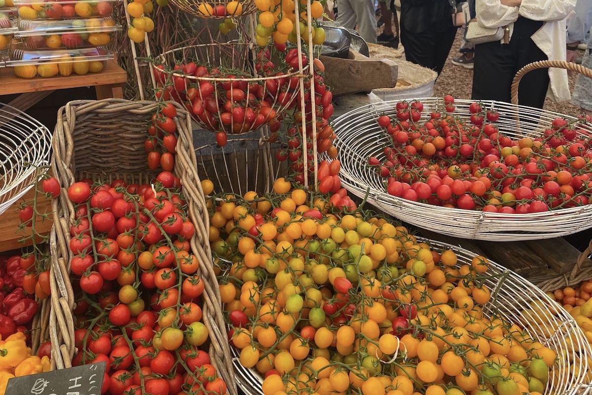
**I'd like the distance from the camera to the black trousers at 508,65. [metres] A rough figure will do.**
The black trousers at 508,65 sits about 3.58 m away.

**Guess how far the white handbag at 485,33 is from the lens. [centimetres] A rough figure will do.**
I'd say 346 cm.

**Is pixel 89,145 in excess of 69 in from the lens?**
Yes.

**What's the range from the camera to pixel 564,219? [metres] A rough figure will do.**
Its depth is about 2.34 m.

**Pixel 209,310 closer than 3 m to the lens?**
Yes.

